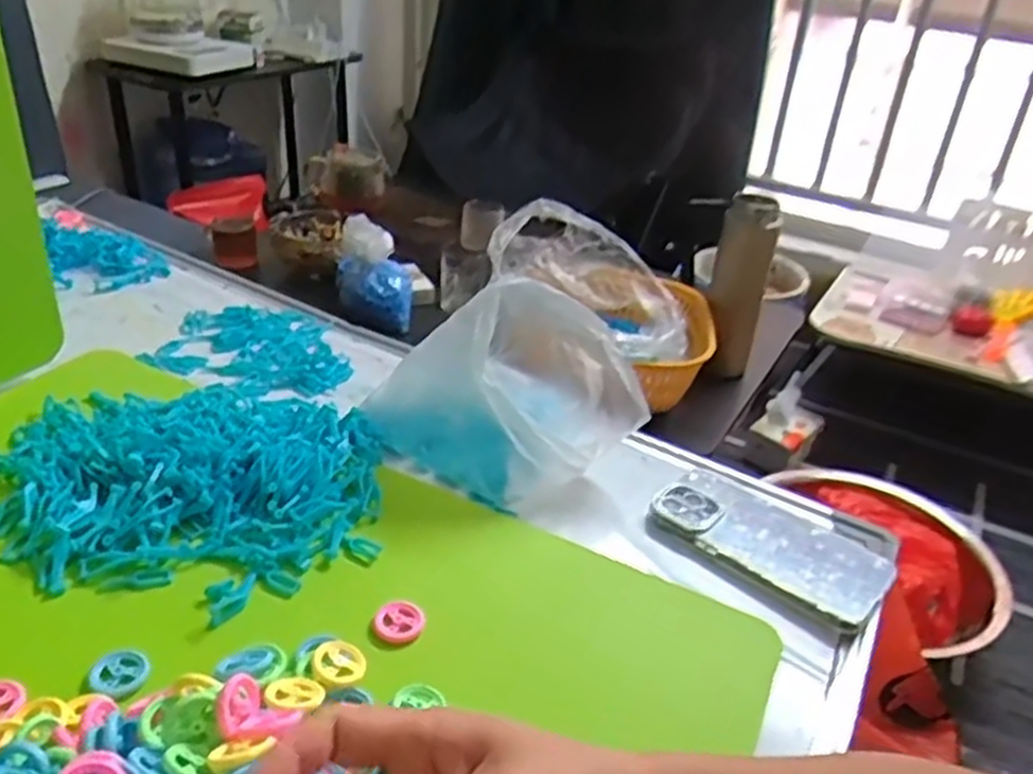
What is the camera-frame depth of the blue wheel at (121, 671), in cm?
45.2
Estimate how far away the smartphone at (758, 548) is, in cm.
60.3
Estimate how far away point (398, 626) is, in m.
0.501
